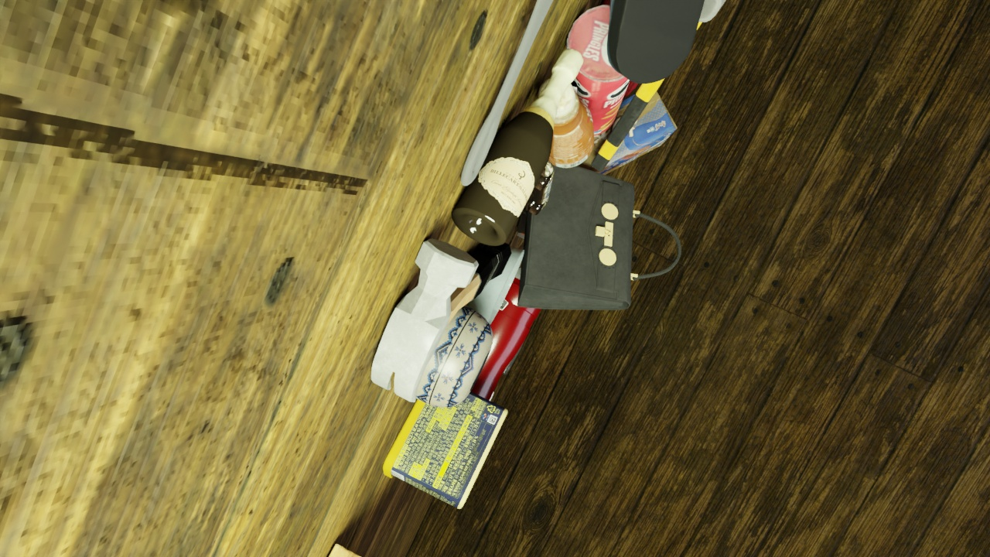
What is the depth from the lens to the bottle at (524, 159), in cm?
56.0
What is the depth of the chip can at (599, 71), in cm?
77.9
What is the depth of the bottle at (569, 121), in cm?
69.1
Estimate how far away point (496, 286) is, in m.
0.83
